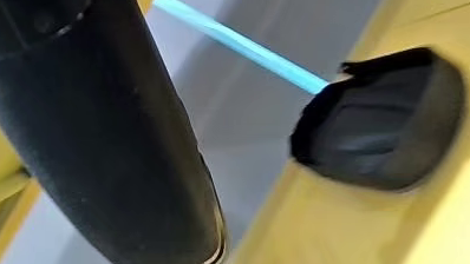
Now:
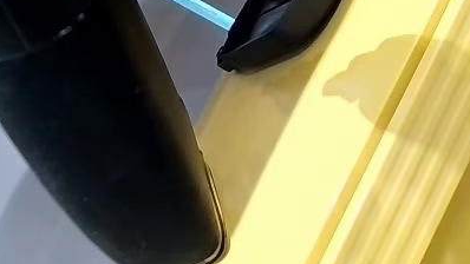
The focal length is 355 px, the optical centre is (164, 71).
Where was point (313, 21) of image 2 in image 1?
[424, 170]
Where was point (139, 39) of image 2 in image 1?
on the gripper
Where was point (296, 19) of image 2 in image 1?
[405, 167]
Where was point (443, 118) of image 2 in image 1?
out of view
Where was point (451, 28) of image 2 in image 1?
out of view
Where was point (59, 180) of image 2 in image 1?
on the gripper
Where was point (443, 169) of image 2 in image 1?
out of view
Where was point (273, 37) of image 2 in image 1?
[373, 178]
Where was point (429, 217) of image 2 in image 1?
out of view
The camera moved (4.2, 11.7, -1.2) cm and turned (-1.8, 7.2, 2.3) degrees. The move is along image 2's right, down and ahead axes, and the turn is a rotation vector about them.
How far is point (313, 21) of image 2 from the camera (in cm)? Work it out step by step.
Same point in image 1: (424, 170)
Lens distortion: small
With the camera's turn undone = (424, 170) rotated by (1.8, -7.2, -2.3) degrees = (362, 142)
Disparity in y = 142 - 21 = 121 px
Pixels from centre = 142 - 71 = 71 px
Depth = (focal length * move down - pixels from centre * move ahead) / disparity = (355 * 11.7 - 71 * (-1.2)) / 121 = (4153.5 - (-85.2)) / 121 = 4238.7 / 121 = 35.0 cm
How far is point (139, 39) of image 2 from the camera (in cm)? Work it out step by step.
Same point in image 1: it moves with the camera, so can't triangulate
Estimated depth ≈ 6.2 cm
